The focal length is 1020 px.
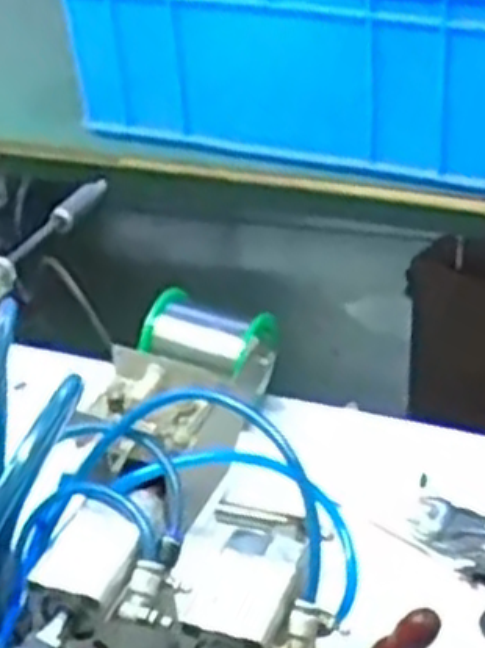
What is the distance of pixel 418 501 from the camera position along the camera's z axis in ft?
2.026

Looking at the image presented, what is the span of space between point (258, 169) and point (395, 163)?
0.106m

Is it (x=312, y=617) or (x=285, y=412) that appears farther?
(x=285, y=412)

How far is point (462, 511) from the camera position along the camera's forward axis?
0.604 metres

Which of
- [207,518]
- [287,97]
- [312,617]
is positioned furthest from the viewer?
[287,97]

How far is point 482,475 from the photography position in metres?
0.645

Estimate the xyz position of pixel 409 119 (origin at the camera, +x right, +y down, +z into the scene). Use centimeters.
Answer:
(10.5, -12.7, 64.5)

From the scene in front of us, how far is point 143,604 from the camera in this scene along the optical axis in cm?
45.1

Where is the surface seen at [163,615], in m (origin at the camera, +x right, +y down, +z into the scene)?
(-0.035, 0.129, 0.448)

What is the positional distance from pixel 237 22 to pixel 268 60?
0.032 metres

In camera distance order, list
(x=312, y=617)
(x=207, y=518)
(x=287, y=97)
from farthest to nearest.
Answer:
(x=287, y=97), (x=207, y=518), (x=312, y=617)

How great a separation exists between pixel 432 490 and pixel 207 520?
143 mm

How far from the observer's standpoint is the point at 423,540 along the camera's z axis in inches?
23.21

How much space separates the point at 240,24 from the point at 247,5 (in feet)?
0.048

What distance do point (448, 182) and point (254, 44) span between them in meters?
0.157

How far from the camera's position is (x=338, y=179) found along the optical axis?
69.2 centimetres

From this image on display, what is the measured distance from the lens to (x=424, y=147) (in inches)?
25.50

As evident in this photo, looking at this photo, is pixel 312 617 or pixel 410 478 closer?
pixel 312 617

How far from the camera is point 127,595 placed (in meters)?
0.452

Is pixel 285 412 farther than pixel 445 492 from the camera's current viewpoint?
Yes

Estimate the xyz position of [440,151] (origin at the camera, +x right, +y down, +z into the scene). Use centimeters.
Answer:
(12.5, -10.8, 64.5)

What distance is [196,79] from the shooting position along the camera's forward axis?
718 millimetres

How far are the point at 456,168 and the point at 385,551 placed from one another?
0.244 meters
